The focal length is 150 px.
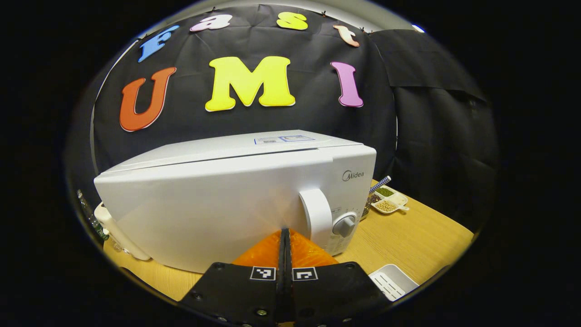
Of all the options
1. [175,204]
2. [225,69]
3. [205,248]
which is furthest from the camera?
[225,69]

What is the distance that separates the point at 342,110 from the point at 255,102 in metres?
0.378

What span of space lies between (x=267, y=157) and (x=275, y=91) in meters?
0.479

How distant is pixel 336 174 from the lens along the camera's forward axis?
0.132m

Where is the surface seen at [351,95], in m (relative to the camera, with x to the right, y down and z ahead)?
(0.296, -0.376, 0.572)

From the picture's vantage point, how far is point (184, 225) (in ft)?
0.337

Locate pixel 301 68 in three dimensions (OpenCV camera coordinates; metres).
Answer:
(0.052, -0.466, 0.489)

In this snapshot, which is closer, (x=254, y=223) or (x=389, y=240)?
(x=254, y=223)

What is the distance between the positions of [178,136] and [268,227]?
48.1cm

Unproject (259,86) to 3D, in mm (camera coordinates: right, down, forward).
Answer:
(-108, -335, 459)

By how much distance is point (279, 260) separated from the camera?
8.0 cm

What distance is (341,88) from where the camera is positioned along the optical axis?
1.806ft

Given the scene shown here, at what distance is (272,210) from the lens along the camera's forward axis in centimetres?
12.5

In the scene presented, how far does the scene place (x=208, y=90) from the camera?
39.2 centimetres

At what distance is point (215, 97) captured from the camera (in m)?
0.411

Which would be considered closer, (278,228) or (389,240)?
(278,228)

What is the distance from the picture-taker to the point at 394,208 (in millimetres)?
324

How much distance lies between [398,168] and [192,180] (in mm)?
985

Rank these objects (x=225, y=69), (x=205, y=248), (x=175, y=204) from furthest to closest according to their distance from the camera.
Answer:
(x=225, y=69), (x=205, y=248), (x=175, y=204)

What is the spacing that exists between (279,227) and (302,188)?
0.172 ft

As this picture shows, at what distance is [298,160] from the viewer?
0.394 feet

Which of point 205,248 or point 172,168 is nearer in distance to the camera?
point 172,168

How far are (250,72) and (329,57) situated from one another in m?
0.404
